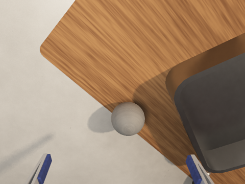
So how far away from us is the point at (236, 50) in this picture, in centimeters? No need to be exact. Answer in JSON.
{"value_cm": 17}
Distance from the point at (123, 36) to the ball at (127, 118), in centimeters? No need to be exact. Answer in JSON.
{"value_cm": 9}
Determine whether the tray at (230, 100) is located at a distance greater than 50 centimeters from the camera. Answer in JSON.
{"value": false}
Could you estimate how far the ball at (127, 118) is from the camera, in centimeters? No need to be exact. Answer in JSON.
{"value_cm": 19}
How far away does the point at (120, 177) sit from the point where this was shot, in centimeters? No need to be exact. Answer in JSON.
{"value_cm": 31}
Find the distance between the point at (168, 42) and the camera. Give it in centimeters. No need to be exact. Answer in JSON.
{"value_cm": 19}
